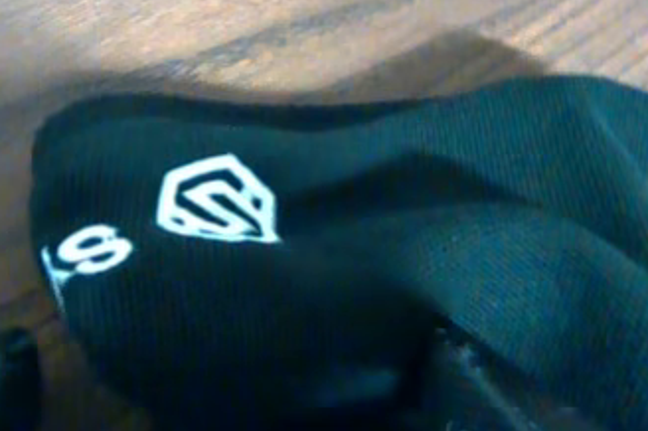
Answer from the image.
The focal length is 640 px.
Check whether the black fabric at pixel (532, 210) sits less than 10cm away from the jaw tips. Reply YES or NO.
YES.
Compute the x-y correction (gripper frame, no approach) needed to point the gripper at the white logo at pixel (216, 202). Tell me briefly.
It's 0.1cm to the left and 2.1cm up.
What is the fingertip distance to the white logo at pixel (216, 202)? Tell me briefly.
Close to 2.3cm.
